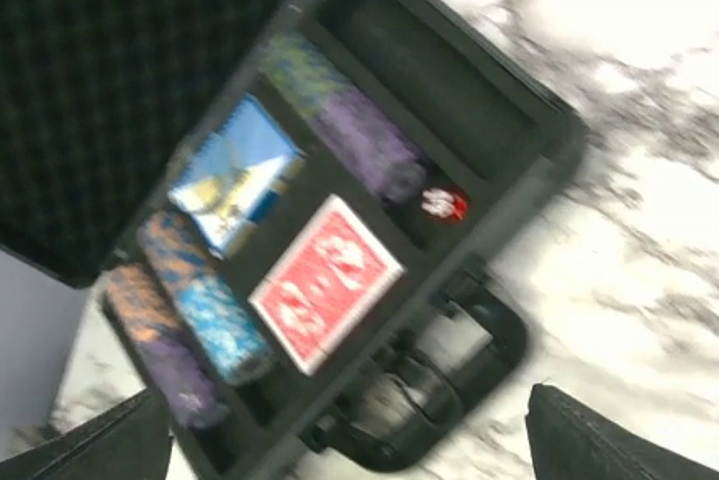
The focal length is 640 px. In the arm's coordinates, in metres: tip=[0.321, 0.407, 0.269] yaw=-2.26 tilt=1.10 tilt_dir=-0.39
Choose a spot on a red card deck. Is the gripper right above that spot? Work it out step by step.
Red card deck: pixel (333, 274)
Spot straight below the gripper: (594, 408)
Gap right in the picture ≈ -0.132 m
Gap up in the picture ≈ 0.083 m
Picture right, in the arm's axes = (cos(yaw), sin(yaw)) = (cos(-2.26), sin(-2.26)) = (-0.636, -0.772)
Picture up, in the arm's axes = (-sin(yaw), cos(yaw)) = (0.772, -0.636)
Move = gap right · picture right + gap up · picture up = -0.132 · (-0.636, -0.772) + 0.083 · (0.772, -0.636) = (0.148, 0.049) m
Target = tip + move = (0.321, 0.407) + (0.148, 0.049) = (0.469, 0.456) m
Distance to move = √(0.148² + 0.049²) = 0.156 m
Lined up (within 0.02 m)? 0.156 ≥ 0.02, so no
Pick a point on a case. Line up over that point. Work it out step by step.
Case: pixel (58, 58)
Spot straight below the gripper: (594, 408)
Gap right in the picture ≈ -0.309 m
Gap up in the picture ≈ 0.244 m
Picture right, in the arm's axes = (cos(yaw), sin(yaw)) = (cos(-2.26), sin(-2.26)) = (-0.636, -0.772)
Picture up, in the arm's axes = (-sin(yaw), cos(yaw)) = (0.772, -0.636)
Move = gap right · picture right + gap up · picture up = -0.309 · (-0.636, -0.772) + 0.244 · (0.772, -0.636) = (0.385, 0.083) m
Target = tip + move = (0.321, 0.407) + (0.385, 0.083) = (0.706, 0.490) m
Distance to move = √(0.385² + 0.083²) = 0.394 m
Lined up already (within 0.02 m)? 0.394 ≥ 0.02, so no
